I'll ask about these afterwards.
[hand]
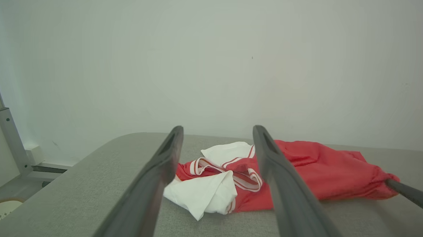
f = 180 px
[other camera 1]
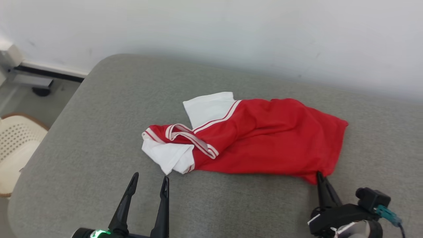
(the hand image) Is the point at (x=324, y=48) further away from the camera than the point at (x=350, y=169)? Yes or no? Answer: yes
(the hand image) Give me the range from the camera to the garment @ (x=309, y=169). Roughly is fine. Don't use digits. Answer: three hundred thirty-nine millimetres
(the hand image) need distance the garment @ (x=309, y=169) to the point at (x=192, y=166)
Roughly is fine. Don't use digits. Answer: two hundred thirty-six millimetres
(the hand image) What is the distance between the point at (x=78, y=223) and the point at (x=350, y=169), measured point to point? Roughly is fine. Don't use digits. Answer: four hundred seventy-four millimetres
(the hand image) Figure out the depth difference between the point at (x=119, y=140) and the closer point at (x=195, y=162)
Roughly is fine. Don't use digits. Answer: two hundred forty millimetres
